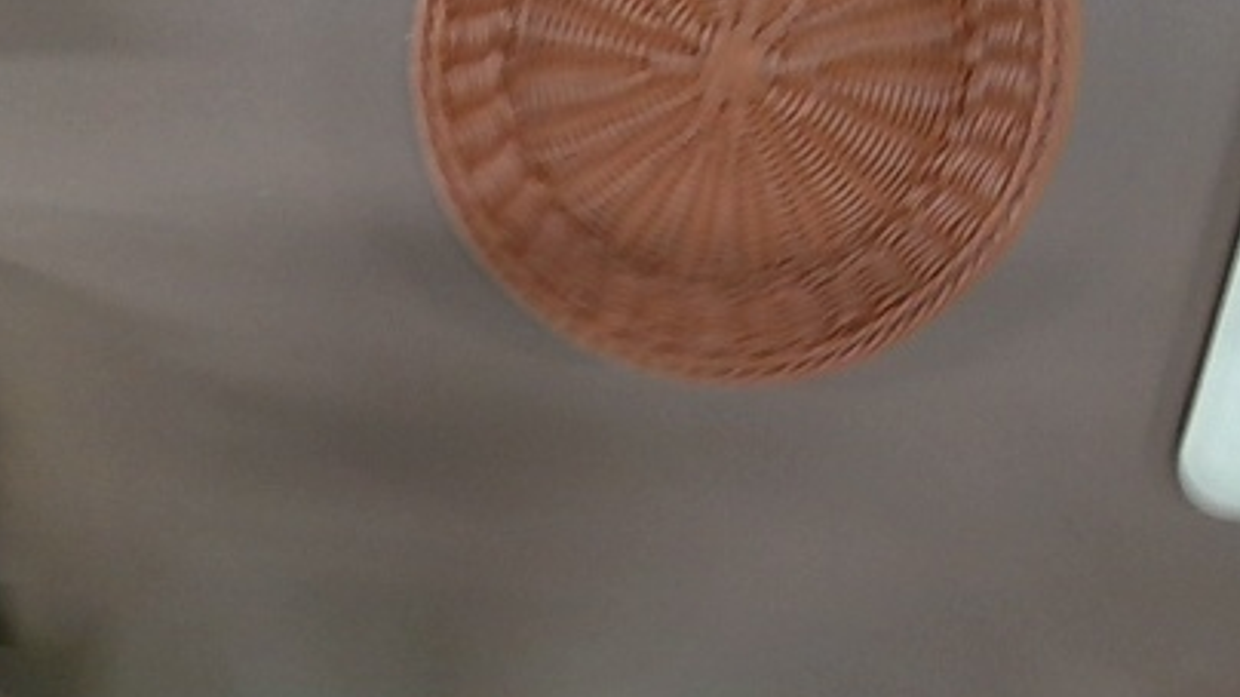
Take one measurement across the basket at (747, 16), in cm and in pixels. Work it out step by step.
Real span ≈ 29.2 cm
Edge pixels: (415, 46), (1078, 46)
Span in the image = 1078 - 415 = 663 px
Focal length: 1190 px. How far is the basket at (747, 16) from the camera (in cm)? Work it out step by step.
Distance = focal length · real span / span in the image = 1190 · 29.2 / 663 = 52.4 cm
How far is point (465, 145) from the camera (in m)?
0.569
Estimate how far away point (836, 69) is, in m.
0.568
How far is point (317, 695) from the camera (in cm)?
71.6
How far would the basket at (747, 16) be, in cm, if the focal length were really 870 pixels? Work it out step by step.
Distance = focal length · real span / span in the image = 870 · 29.2 / 663 = 38.3 cm
